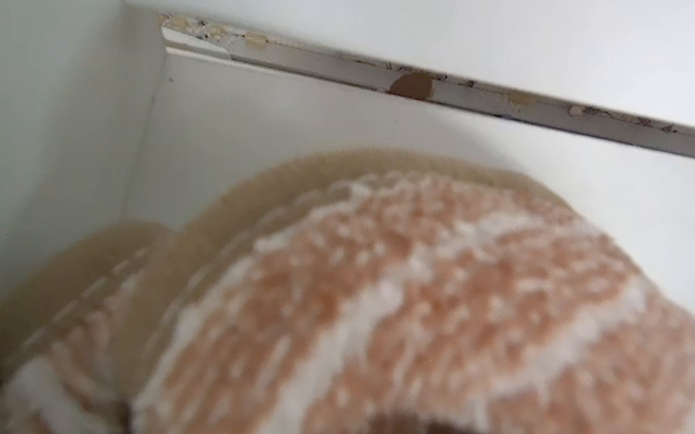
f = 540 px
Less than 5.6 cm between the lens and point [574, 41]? No
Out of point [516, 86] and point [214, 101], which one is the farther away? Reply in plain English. That's point [214, 101].
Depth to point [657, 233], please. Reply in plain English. The depth is 13.0 cm.
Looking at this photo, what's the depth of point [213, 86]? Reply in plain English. Roughly 13.1 cm from the viewpoint.
